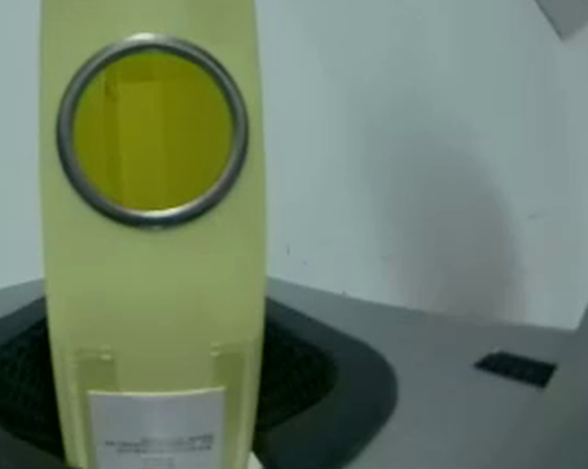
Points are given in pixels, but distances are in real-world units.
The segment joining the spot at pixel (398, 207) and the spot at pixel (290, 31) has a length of 10.3 inches.
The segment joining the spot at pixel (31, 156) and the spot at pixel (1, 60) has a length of 4.6 inches.
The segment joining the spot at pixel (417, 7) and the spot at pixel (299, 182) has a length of 14.9 inches.
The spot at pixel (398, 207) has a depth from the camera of 18.4 inches.
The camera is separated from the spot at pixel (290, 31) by 14.8 inches.
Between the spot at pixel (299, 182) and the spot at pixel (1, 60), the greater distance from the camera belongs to the spot at pixel (299, 182).
